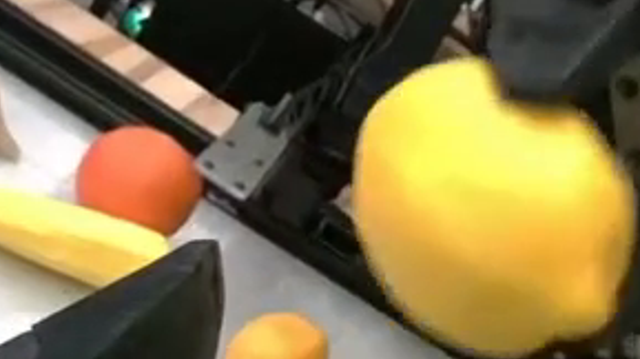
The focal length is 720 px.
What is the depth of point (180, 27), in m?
1.856
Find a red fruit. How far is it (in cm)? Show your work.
Position in the image: (138, 178)
Edges: (85, 155), (197, 195)
Span in the image = sqrt((197 - 85)^2 + (195 - 155)^2) = 119 px
Actual span: about 7.2 cm
Distance from the camera = focal length * actual span / span in the image = 720 * 7.2 / 119 = 43.6 cm
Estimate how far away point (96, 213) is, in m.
0.412
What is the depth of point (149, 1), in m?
2.021
